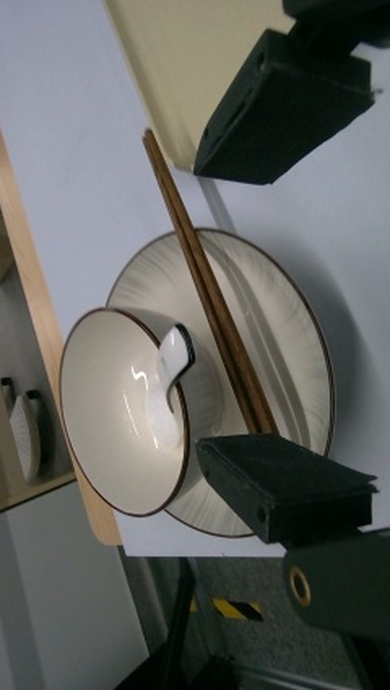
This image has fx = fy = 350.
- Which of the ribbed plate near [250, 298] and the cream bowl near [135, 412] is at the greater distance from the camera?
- the cream bowl
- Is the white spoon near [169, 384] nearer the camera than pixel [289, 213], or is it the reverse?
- the white spoon near [169, 384]
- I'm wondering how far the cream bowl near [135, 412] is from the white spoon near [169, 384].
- 10.2 centimeters
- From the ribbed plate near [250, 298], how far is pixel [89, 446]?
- 13.9 centimeters
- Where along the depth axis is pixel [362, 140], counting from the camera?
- 16.5 centimeters
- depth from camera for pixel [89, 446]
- 22.9 centimeters
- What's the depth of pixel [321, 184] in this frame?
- 18.1 centimeters
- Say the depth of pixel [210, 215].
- 22.9 centimeters
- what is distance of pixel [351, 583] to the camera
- 5.0 centimeters
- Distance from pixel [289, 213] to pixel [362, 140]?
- 4.6 centimeters
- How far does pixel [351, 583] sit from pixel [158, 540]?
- 28.3 centimeters
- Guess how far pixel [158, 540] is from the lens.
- 29.5 centimeters
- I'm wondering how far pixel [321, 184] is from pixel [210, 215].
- 7.3 centimeters
